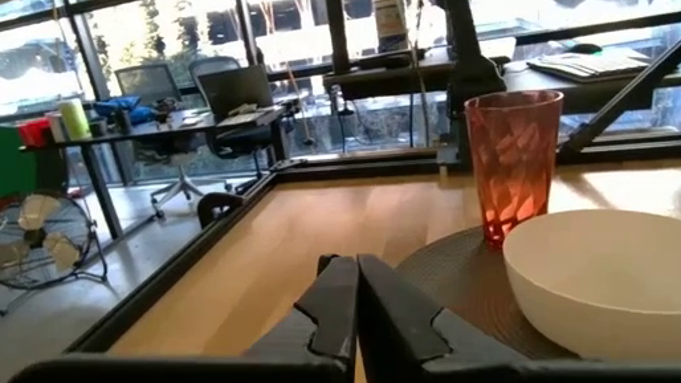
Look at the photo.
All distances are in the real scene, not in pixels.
**Question:** Distance, pixel (490,19) to pixel (657,300)? No need to be exact.
**Answer:** 2.9m

**Question:** Where along the depth axis is pixel (183,183), counting from the camera? No need to be exact.
**Answer:** 3.4m

**Question:** Who is nearer to the camera, pixel (611,13) or pixel (445,179)?
**Answer:** Pixel (445,179)

**Question:** Along the viewing direction, how far away is pixel (134,73)? No need to be exact.
**Answer:** 3.5m

**Question:** Tell me the distance from the viewpoint to pixel (490,19). No need to be exact.
**Answer:** 2.9m

**Question:** Let me know whether pixel (297,151) is farther from the camera than 1.8m. (Y/N)
**Answer:** Y

